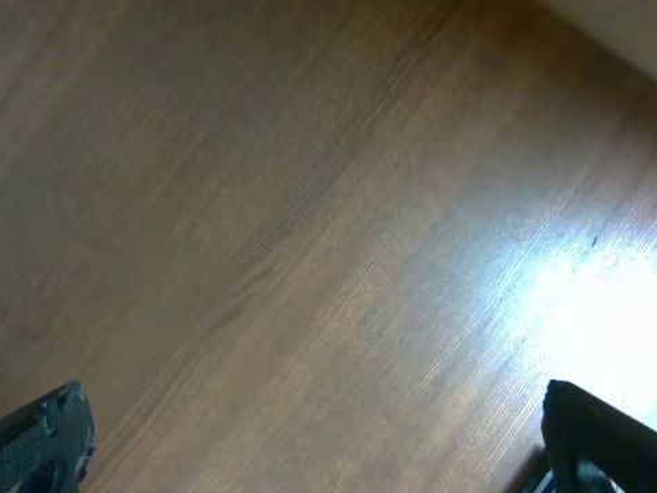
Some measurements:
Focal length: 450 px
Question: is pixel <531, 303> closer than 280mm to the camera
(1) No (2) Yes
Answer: (1) No

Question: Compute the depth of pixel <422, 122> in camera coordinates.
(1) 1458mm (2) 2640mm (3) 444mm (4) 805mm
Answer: (3) 444mm

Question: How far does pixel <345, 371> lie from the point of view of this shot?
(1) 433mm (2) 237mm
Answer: (1) 433mm

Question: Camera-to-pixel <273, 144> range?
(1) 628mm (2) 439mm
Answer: (2) 439mm

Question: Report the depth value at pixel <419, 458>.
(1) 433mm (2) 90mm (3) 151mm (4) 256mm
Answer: (1) 433mm

